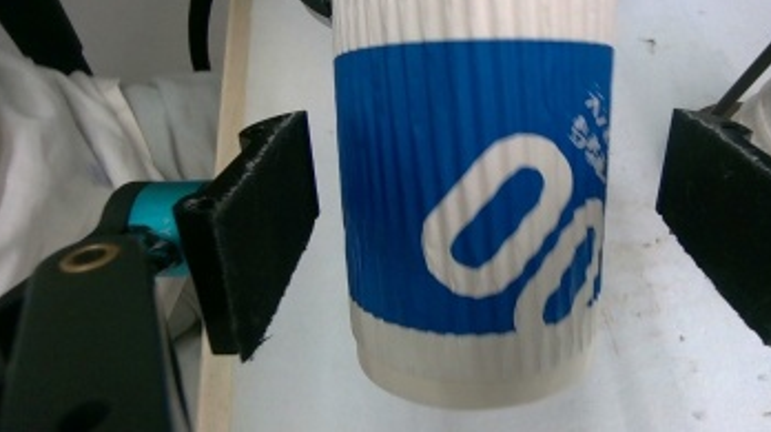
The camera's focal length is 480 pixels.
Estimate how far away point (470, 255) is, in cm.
9.4
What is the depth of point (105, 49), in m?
1.032
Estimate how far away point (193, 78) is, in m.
0.375
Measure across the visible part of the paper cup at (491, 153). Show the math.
Actual size ≈ 5.5 cm
Endpoints: (340, 153), (605, 153)
Size in the image = 605 − 340 = 265 px
